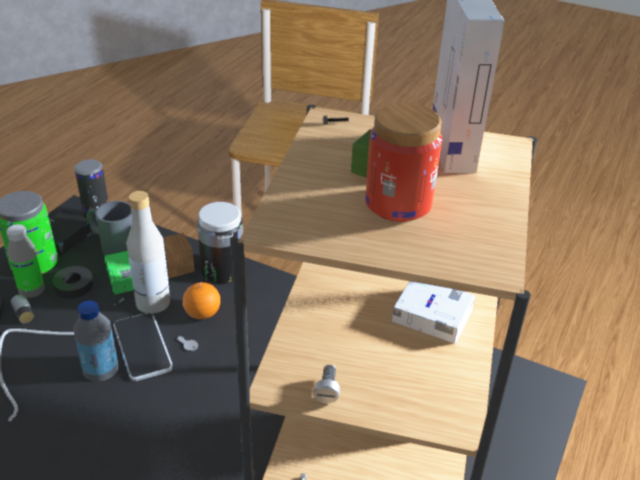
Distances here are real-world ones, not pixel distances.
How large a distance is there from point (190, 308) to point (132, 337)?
108mm

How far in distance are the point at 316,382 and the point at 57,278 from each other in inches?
27.56

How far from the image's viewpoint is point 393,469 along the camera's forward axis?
110.8cm

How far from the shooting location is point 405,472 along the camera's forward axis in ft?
3.626

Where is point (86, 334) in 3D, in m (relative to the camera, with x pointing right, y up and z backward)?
(-0.357, -0.144, -1.176)

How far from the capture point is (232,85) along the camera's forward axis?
4.043 meters

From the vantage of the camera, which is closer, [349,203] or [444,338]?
[349,203]

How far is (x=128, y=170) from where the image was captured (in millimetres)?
3370

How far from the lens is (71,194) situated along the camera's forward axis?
10.539 ft

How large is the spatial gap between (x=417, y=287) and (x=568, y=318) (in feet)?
6.071

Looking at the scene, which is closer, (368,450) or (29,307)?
(368,450)

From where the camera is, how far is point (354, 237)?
766 mm

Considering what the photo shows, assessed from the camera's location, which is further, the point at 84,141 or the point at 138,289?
the point at 84,141

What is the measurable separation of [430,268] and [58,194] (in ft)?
9.054

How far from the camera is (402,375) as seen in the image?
937 millimetres

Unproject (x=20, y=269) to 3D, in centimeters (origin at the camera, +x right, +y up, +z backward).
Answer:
(-52.3, -5.2, -134.5)

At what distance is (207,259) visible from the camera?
1397mm
